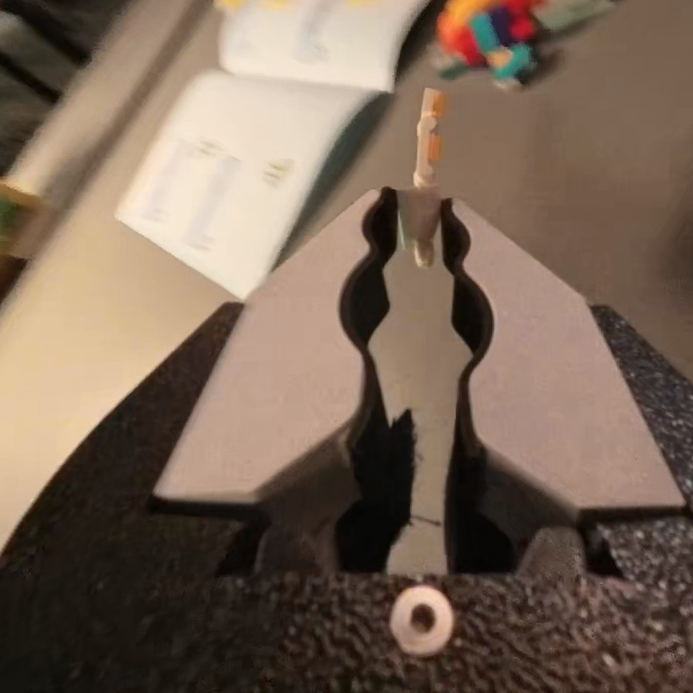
- So how far away from us is the spot at (120, 476) in this picture? Answer in centimetres. Round it.
= 7
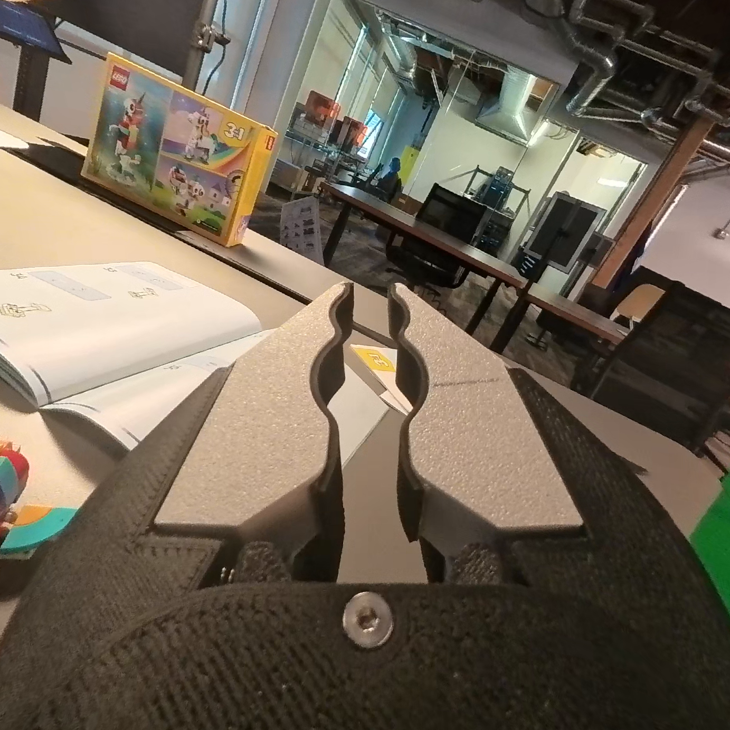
- So how far away from us is the spot at (615, 490) in this picture? Answer in centimetres. Round it.
= 7
